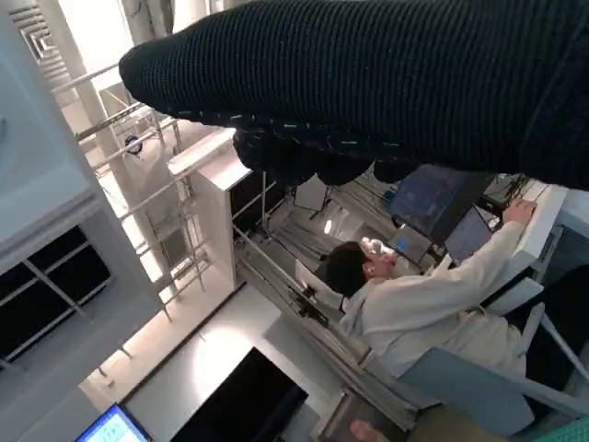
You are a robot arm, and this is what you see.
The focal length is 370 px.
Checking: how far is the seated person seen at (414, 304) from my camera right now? about 1.110 metres
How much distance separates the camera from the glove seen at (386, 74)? about 0.059 metres
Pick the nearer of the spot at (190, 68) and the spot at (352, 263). the spot at (190, 68)
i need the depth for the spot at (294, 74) about 0.065 metres
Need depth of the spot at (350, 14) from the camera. about 0.061 metres
